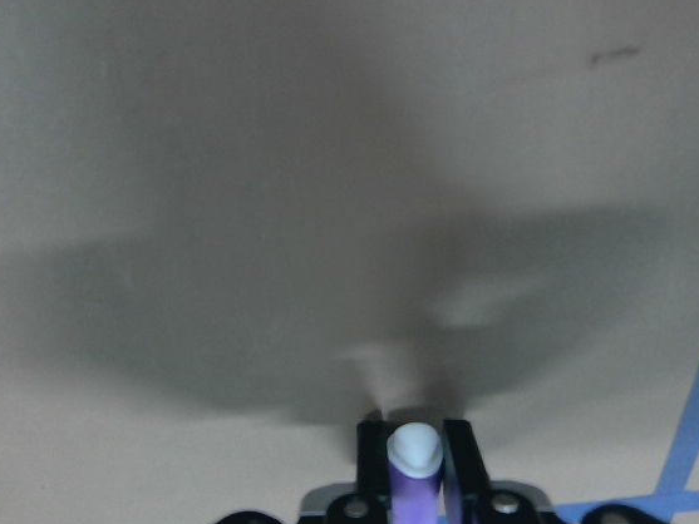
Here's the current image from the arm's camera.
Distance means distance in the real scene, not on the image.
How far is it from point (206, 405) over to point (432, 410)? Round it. 6 centimeters.
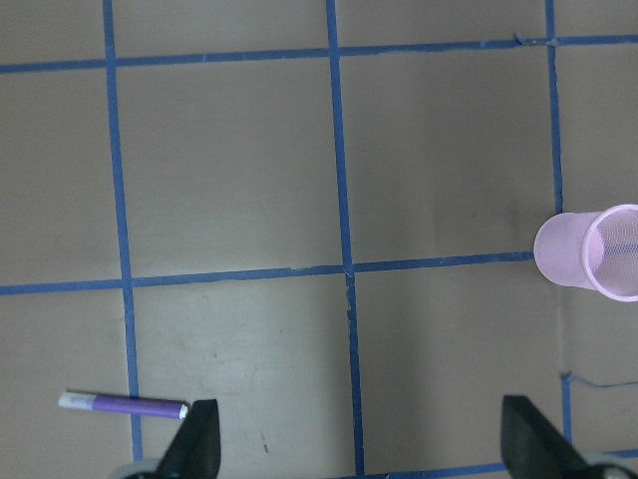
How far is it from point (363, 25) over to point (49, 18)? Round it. 33 centimeters.
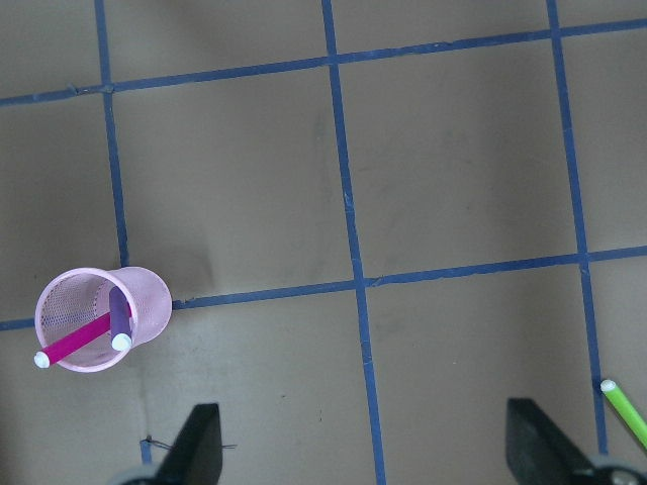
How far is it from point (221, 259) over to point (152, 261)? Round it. 7 centimeters.
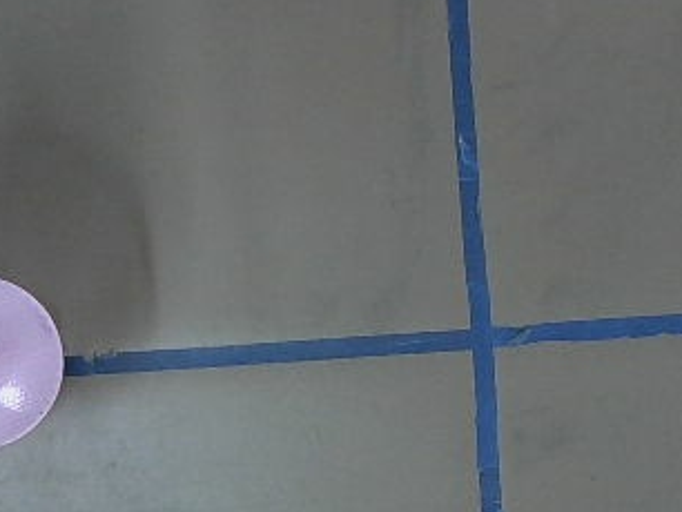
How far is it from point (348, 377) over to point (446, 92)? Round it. 14 centimeters.
